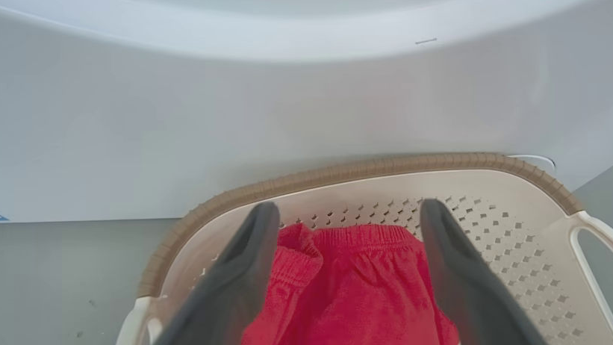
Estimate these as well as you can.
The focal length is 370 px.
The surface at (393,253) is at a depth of 10.0 in.
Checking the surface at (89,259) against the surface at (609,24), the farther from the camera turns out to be the surface at (89,259).
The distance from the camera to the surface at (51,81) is 8.1 in.
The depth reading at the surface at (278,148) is 10.9 in.
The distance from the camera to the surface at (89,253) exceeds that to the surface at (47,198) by 2.3 in.
